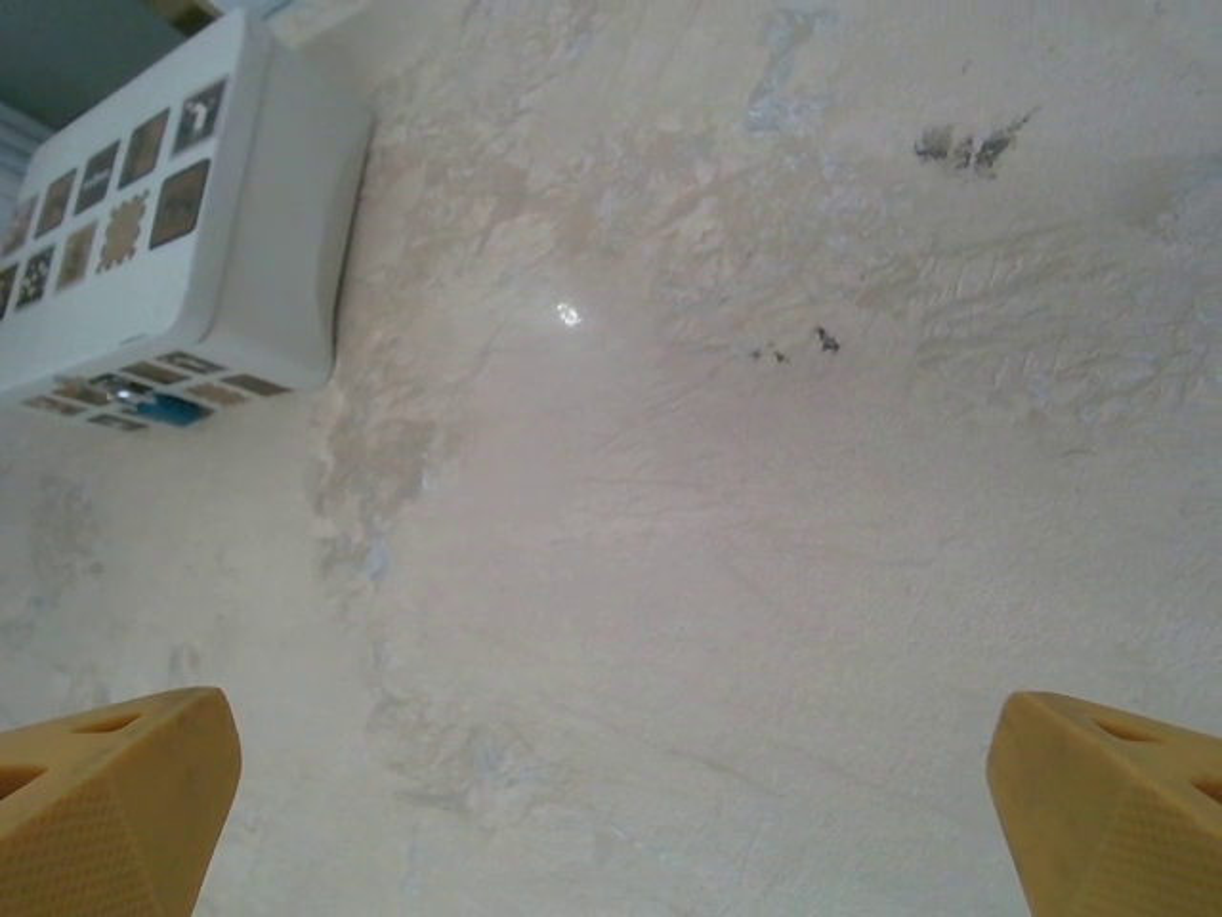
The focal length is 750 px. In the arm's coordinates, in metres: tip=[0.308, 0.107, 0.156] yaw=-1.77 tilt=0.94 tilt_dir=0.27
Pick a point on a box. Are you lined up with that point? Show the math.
Box: pixel (287, 211)
Spot straight below the gripper: (885, 722)
Gap right in the image ≈ -0.252 m
Gap up in the image ≈ 0.240 m
Image right, in the arm's axes = (cos(yaw), sin(yaw)) = (cos(-1.77), sin(-1.77)) = (-0.198, -0.980)
Image up, in the arm's axes = (-sin(yaw), cos(yaw)) = (0.980, -0.198)
Move = gap right · image right + gap up · image up = -0.252 · (-0.198, -0.980) + 0.240 · (0.980, -0.198) = (0.285, 0.199) m
Goal = tip + move = (0.308, 0.107) + (0.285, 0.199) = (0.593, 0.306) m
Distance to move = √(0.285² + 0.199²) = 0.348 m
Lined up (within 0.02 m)? 0.348 ≥ 0.02, so no
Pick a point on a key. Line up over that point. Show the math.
Key: pixel (568, 314)
Spot straight below the gripper: (885, 722)
Gap right in the image ≈ -0.110 m
Gap up in the image ≈ 0.160 m
Image right, in the arm's axes = (cos(yaw), sin(yaw)) = (cos(-1.77), sin(-1.77)) = (-0.198, -0.980)
Image up, in the arm's axes = (-sin(yaw), cos(yaw)) = (0.980, -0.198)
Move = gap right · image right + gap up · image up = -0.110 · (-0.198, -0.980) + 0.160 · (0.980, -0.198) = (0.179, 0.076) m
Goal = tip + move = (0.308, 0.107) + (0.179, 0.076) = (0.487, 0.183) m
Distance to move = √(0.179² + 0.076²) = 0.194 m
Lined up already (within 0.02 m)? 0.194 ≥ 0.02, so no
